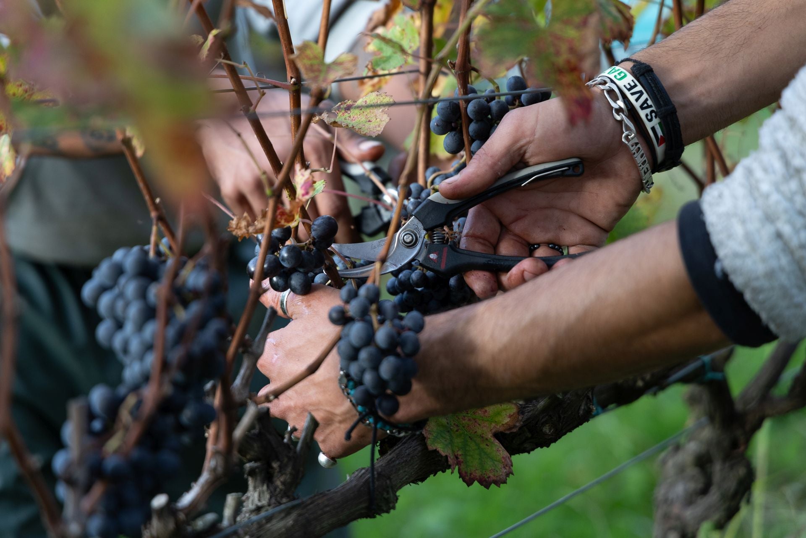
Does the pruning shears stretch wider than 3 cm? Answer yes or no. Yes.
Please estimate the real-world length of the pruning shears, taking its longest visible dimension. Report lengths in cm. Maybe 18.5 cm.
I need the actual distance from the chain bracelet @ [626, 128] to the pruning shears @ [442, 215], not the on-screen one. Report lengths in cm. 17.1 cm or so.
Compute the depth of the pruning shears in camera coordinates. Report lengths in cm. Its depth is about 70.8 cm.
